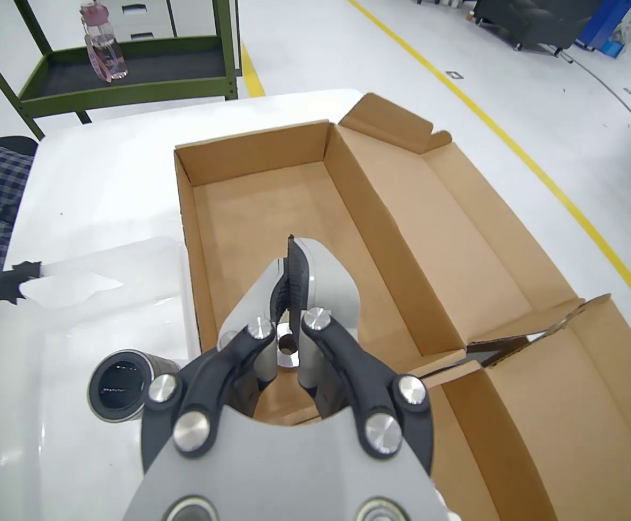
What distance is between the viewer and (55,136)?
378mm

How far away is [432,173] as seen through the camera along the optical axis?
42.1 cm

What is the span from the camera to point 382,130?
0.374 metres

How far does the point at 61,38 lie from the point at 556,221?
11.213ft

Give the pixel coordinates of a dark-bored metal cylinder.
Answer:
(118,392)

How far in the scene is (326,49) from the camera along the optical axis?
1751 mm

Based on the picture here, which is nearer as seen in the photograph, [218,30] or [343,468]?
[343,468]

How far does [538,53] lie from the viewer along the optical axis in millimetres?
2122

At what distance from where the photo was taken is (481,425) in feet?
0.721

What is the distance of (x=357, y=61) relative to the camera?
169.6 centimetres

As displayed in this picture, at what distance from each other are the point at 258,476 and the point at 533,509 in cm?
26.7

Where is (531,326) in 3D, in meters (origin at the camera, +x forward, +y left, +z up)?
(0.222, -0.188, -0.058)

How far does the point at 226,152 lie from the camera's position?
1.046 feet

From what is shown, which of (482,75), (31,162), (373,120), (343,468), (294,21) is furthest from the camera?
(294,21)

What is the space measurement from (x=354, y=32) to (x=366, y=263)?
8.013 ft

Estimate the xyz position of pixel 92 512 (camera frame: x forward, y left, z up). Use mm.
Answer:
(184, 189, -217)

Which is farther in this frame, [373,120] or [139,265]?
[373,120]

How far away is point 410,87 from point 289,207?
1.733 m
